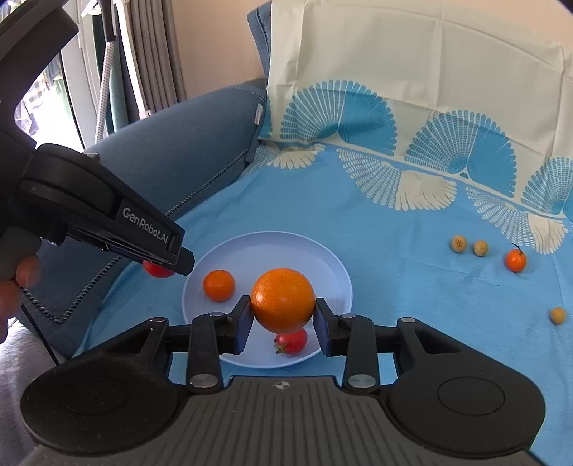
[request] Please report the distance between the lens and the orange @ column 283, row 296. Reply in plain English.
[reply] Maybe 4.8 in.
[request] Can you tell how far the round pale-blue plastic plate is from the camera? Reply in plain English.
[reply] I'd estimate 13.9 in.
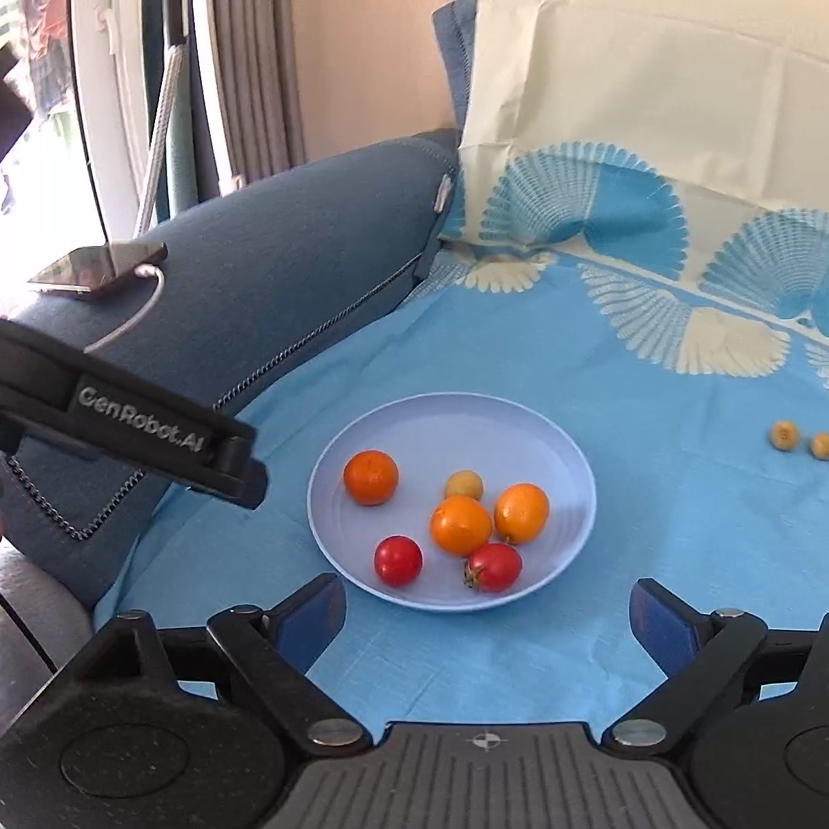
[request] Please report the distance between the lens and the phone. Reply in plain English.
[reply] Maybe 11.5 in.
[request] Can you tell how far the orange @ column 369, row 477 is from the camera? Reply in plain English.
[reply] I'd estimate 13.4 in.
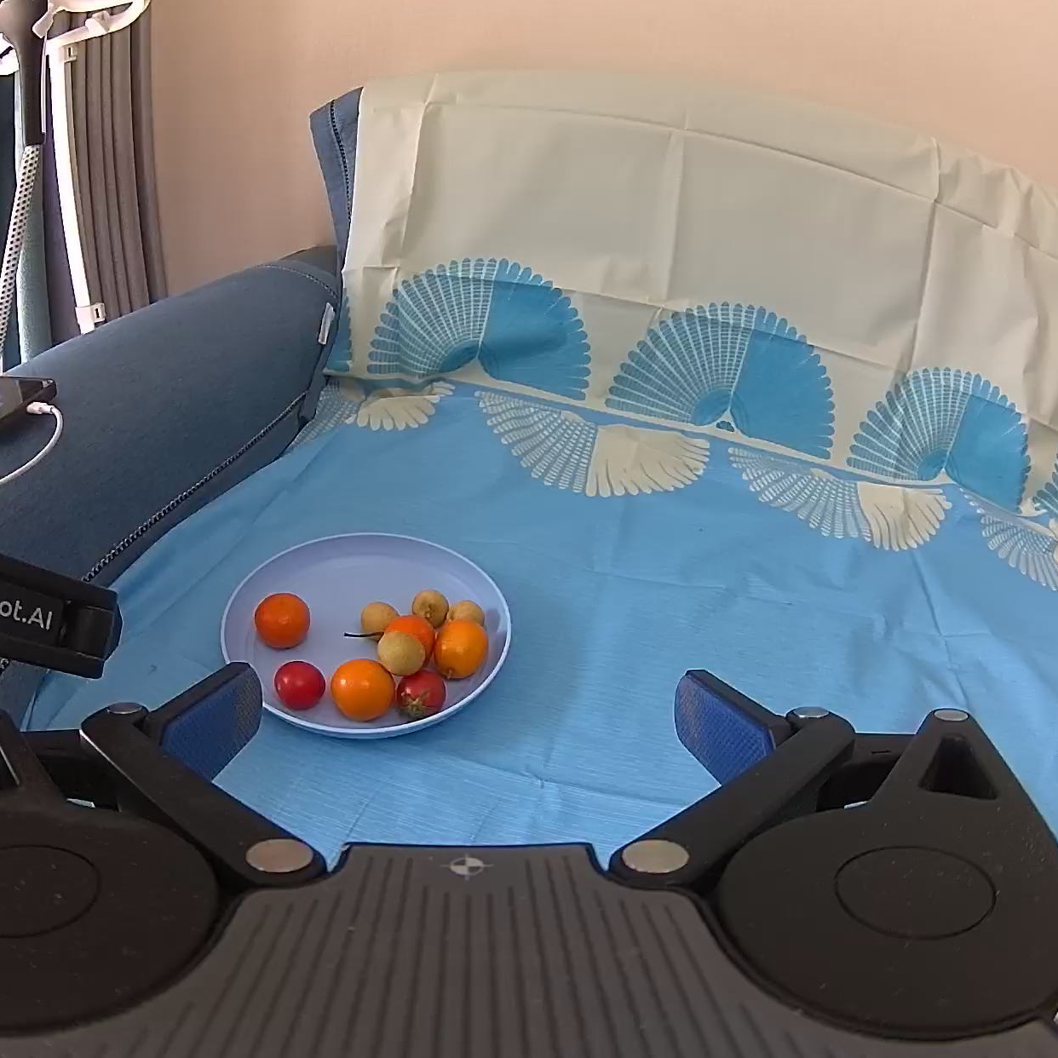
[request] Please report the distance between the lens and the orange @ column 359, row 687. Reply in plain English.
[reply] Maybe 14.1 in.
[request] Can you tell how far the round pale-blue plastic plate is from the camera? Reply in plain English.
[reply] I'd estimate 18.7 in.
